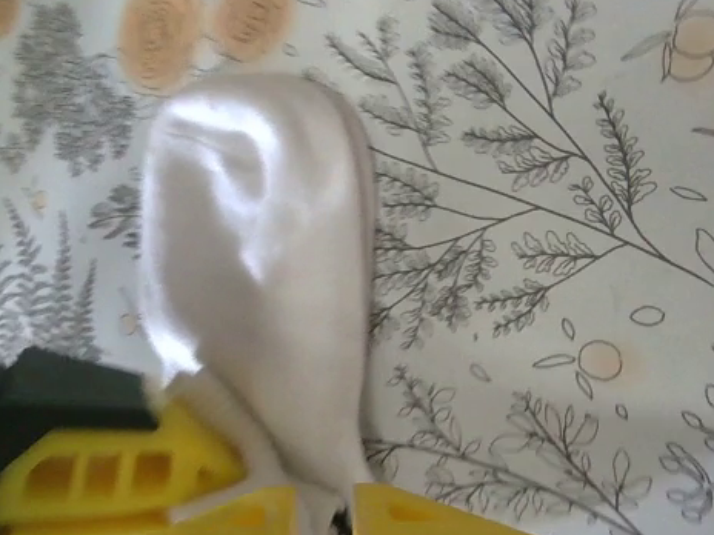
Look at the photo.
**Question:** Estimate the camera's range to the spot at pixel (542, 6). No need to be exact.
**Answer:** 6 inches

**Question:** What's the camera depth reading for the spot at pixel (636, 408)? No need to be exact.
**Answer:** 5 inches

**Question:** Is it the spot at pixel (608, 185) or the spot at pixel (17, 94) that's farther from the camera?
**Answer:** the spot at pixel (17, 94)

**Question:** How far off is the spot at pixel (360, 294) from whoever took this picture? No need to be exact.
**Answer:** 6 inches

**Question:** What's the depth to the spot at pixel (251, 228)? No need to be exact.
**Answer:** 7 inches

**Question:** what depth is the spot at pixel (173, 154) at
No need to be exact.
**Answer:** 7 inches

